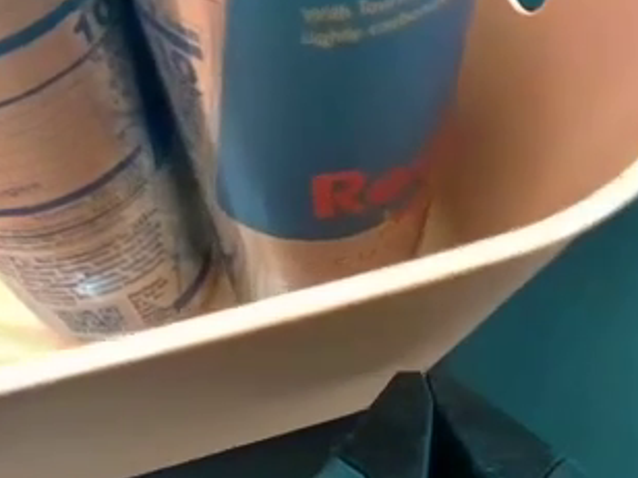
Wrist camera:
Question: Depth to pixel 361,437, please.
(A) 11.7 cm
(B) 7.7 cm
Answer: (B) 7.7 cm

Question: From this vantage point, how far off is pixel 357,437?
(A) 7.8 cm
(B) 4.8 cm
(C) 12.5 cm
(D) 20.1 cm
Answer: (A) 7.8 cm

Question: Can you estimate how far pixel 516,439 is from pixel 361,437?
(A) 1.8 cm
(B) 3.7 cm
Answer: (A) 1.8 cm

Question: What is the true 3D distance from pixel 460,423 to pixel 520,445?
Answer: 0.9 cm

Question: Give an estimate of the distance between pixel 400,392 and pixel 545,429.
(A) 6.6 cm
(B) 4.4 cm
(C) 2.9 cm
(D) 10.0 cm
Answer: (D) 10.0 cm

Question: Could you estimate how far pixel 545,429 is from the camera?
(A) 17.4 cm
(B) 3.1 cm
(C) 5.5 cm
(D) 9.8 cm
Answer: (A) 17.4 cm

